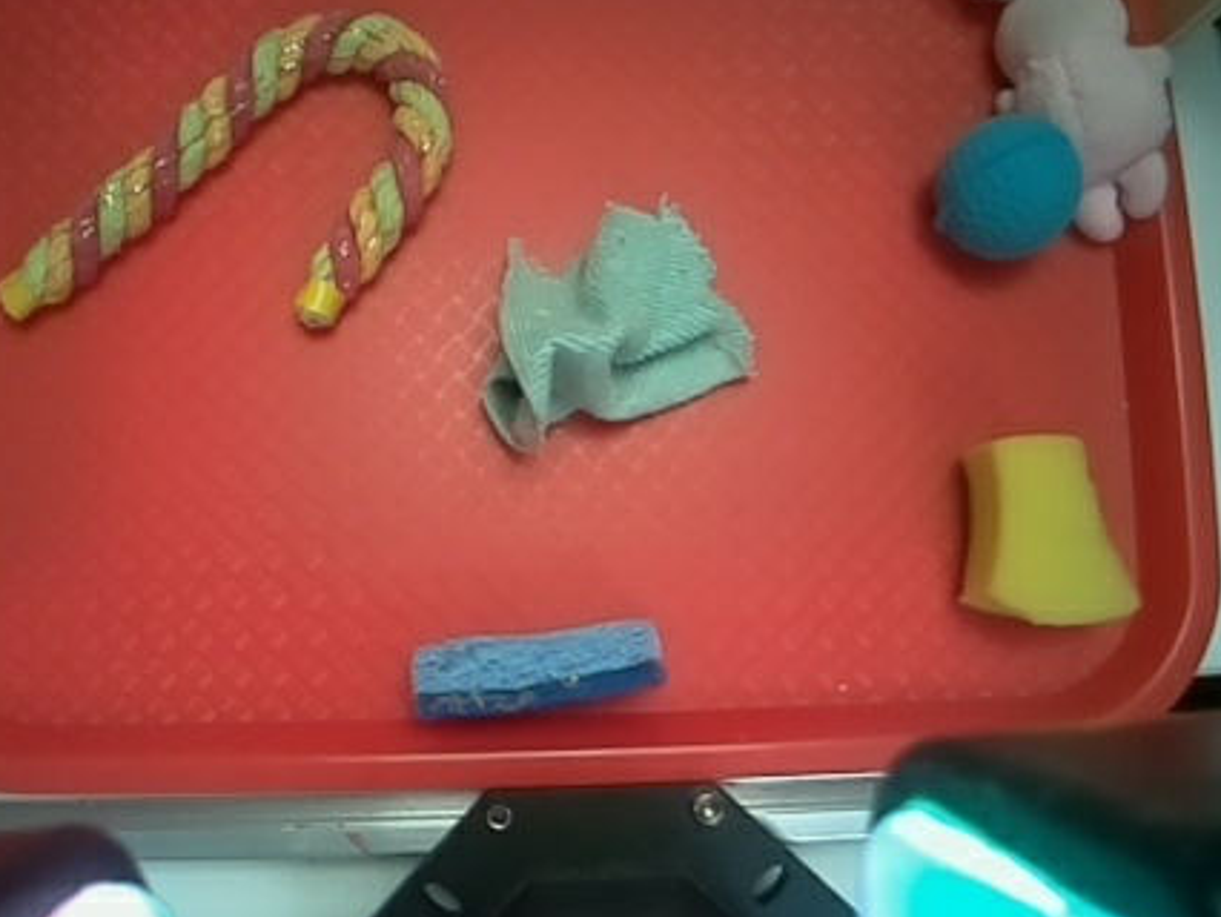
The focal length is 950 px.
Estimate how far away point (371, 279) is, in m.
0.290
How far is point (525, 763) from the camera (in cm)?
27.1
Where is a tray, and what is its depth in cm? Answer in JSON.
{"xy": [161, 528], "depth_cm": 28.7}
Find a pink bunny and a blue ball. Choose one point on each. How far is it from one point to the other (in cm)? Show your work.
Pink bunny: pixel (1067, 55), depth ≈ 26.7 cm
Blue ball: pixel (1010, 190), depth ≈ 26.0 cm
Difference across the image ≈ 5.0 cm
Depth difference = 26.7 - 26.0 = 0.7 cm
Total distance = √(difference across the image² + depth difference²) = √(5.0² + 0.7²) = 5.0 cm
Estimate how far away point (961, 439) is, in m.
0.292
